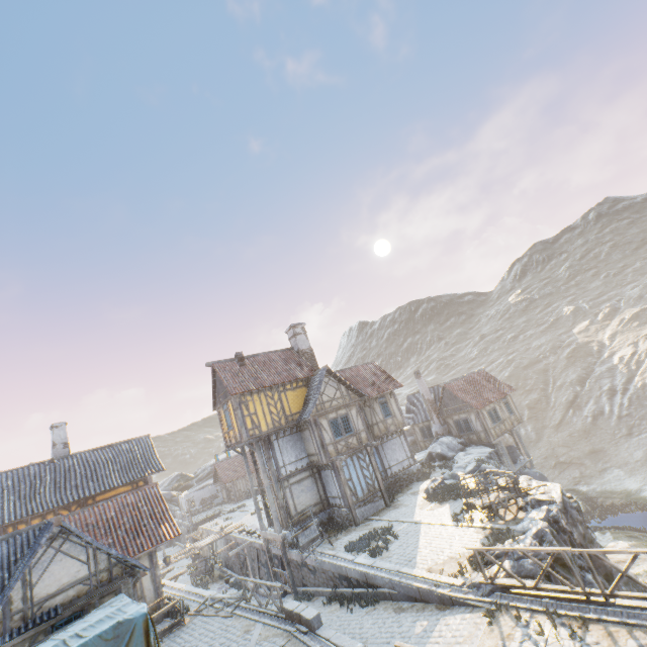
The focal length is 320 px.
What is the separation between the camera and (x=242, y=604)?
48.3 ft

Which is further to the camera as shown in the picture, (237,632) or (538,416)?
(538,416)

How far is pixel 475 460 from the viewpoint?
23.5 metres

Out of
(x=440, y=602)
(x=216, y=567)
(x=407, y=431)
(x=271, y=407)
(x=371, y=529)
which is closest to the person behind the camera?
(x=440, y=602)

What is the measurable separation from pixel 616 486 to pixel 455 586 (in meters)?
34.5

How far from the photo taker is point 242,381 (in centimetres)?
2230

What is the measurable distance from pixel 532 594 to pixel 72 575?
1525 cm

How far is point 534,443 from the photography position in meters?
46.3

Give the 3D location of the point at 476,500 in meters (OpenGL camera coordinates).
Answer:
(7.05, -8.17, -14.89)

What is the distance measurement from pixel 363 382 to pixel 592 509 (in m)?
26.3

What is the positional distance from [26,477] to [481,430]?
34.0 meters

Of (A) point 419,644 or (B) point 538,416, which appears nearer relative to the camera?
(A) point 419,644

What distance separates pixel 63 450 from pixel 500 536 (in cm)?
2671

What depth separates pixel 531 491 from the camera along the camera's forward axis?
15.2 meters

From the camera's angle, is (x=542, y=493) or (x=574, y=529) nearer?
(x=574, y=529)

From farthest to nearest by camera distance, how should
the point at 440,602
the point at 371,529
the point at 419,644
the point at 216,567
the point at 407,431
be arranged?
the point at 407,431
the point at 216,567
the point at 371,529
the point at 440,602
the point at 419,644

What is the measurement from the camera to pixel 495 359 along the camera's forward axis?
76750 millimetres

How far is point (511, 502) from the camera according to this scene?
15.6 meters

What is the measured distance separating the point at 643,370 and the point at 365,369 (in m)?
42.5

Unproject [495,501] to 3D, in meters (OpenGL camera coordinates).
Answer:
(7.55, -7.82, -14.17)

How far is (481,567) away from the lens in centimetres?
1008

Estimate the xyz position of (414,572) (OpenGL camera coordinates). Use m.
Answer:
(3.47, -9.46, -12.28)

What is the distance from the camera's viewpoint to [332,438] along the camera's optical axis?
21672 millimetres
